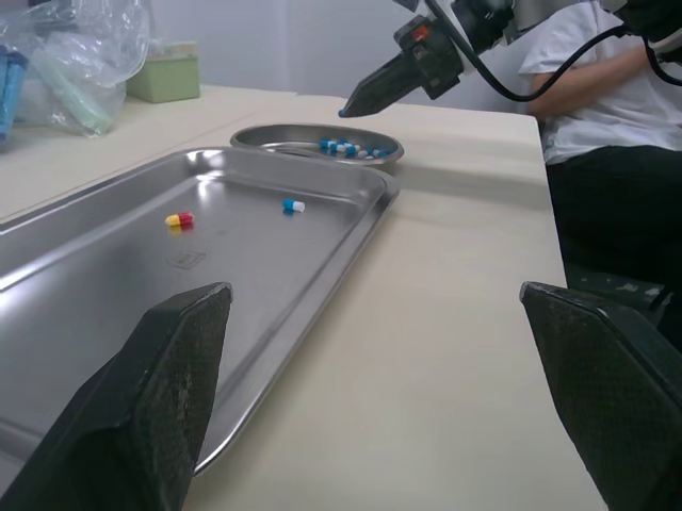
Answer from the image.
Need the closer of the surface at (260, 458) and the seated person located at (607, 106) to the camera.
surface at (260, 458)

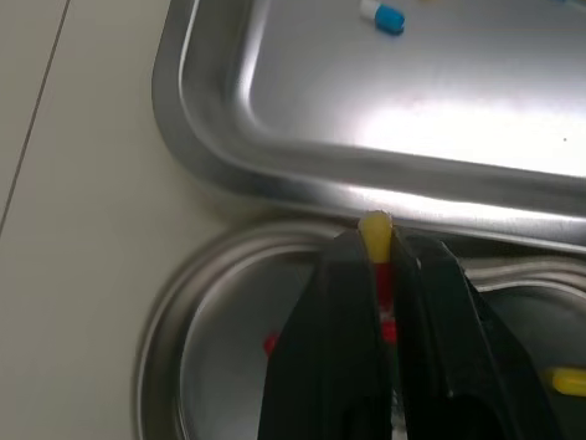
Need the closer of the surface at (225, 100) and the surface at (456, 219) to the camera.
surface at (456, 219)

